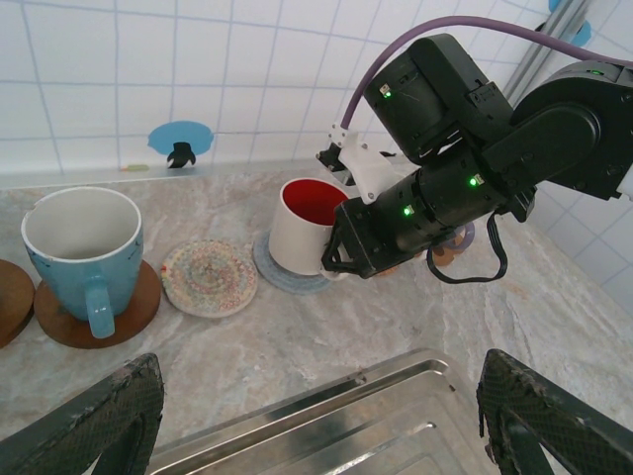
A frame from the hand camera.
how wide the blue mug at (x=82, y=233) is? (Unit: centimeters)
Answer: About 10.0 centimeters
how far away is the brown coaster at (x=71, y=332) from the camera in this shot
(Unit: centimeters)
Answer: About 34.2 centimeters
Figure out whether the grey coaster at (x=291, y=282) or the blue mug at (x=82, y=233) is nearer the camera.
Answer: The blue mug
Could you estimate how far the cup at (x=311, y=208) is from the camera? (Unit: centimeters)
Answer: About 46.7 centimeters
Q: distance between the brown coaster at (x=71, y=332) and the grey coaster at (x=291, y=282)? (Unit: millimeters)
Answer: About 222 millimeters
